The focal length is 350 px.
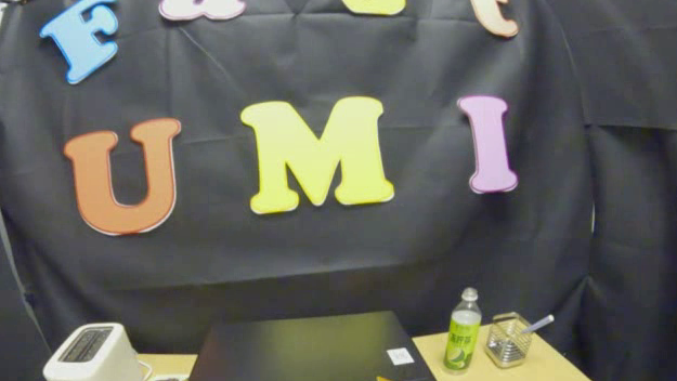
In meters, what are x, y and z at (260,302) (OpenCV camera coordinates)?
(-0.187, 0.310, 0.792)

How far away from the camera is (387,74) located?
0.846 meters

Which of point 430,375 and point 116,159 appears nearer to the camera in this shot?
point 430,375

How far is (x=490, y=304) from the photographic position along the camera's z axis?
90.9 cm

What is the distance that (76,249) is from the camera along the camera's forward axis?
70.1cm

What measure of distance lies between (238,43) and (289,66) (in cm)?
14.8

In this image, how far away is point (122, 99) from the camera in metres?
0.735

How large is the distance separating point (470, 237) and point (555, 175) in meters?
0.351

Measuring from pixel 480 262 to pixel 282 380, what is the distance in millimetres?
712

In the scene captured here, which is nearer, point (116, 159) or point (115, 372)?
point (115, 372)

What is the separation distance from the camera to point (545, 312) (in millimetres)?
907

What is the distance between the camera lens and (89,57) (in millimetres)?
694

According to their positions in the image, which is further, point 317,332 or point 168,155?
point 168,155

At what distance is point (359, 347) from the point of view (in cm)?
44.2

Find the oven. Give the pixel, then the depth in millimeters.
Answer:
[299,371], 385 millimeters

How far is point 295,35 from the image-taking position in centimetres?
80.1

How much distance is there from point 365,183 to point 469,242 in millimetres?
341

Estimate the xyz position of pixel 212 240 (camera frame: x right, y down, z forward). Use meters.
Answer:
(-0.296, 0.132, 0.780)
